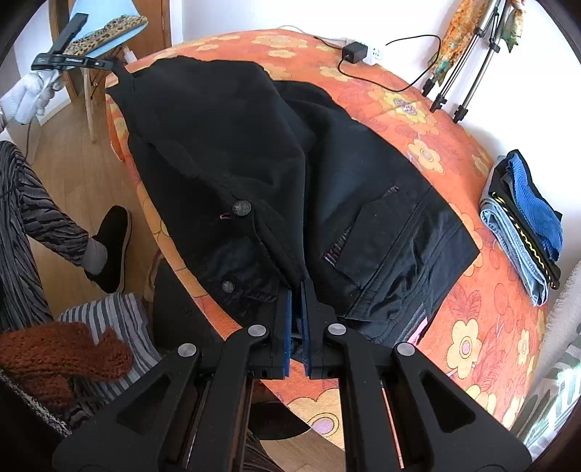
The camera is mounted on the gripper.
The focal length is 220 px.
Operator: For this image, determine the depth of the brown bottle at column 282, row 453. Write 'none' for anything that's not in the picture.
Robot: none
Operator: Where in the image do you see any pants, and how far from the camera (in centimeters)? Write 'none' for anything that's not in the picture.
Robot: column 254, row 163, 18.6 centimeters
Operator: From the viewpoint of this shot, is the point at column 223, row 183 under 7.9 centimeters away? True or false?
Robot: False
